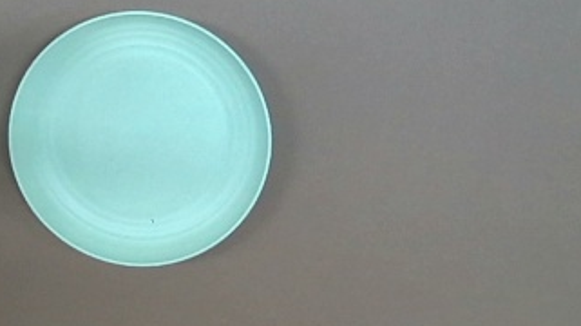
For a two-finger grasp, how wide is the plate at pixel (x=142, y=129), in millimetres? 222
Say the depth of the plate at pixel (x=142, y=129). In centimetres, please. 61
